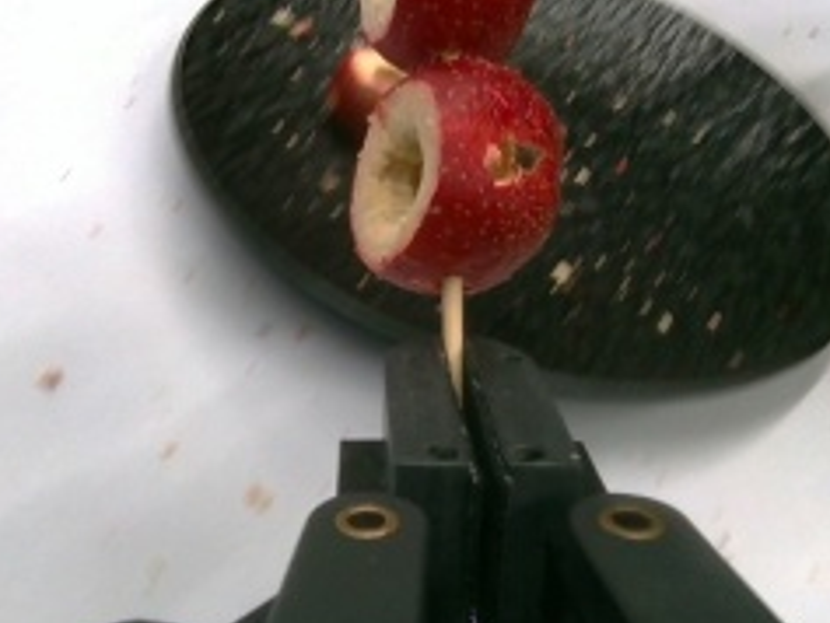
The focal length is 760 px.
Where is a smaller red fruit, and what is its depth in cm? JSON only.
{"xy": [457, 190], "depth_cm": 7.9}
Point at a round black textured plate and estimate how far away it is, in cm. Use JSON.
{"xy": [695, 281], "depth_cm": 20.5}
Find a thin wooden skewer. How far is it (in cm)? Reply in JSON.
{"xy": [450, 281], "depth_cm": 8.9}
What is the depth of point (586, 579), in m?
0.07
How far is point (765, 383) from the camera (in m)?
0.20
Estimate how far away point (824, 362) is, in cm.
21.3
